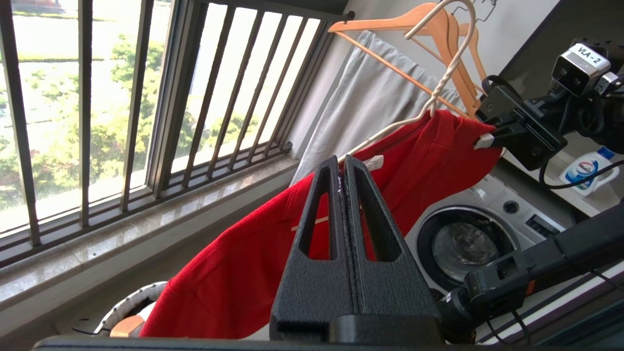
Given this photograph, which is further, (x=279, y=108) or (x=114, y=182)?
(x=279, y=108)

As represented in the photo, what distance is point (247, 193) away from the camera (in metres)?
1.630

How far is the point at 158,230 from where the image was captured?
1179 millimetres

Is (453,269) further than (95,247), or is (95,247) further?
(453,269)

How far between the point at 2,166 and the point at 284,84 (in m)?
1.006

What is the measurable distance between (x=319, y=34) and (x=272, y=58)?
248 millimetres

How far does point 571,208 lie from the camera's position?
3.915ft

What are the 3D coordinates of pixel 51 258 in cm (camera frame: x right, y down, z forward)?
(-78.9, 24.2, 94.8)

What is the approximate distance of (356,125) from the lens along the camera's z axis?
1022 mm

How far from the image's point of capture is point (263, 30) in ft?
3.620

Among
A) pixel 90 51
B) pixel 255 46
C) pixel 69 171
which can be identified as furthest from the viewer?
pixel 255 46

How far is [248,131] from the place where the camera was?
1487 mm

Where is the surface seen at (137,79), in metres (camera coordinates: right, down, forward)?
(-0.466, -0.261, 0.837)

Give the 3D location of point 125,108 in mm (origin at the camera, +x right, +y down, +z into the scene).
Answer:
(-540, -199, 905)

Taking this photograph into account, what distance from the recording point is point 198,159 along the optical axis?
133.9 cm

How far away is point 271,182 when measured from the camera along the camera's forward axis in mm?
1714

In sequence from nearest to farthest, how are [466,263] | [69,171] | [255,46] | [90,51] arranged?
[90,51] < [69,171] < [255,46] < [466,263]

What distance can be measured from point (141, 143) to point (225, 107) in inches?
13.32

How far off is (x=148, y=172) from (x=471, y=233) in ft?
4.488

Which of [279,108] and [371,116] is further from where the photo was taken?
[279,108]

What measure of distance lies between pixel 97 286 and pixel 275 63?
42.49 inches

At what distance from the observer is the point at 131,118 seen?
90.6cm

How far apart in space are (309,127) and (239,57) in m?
0.610
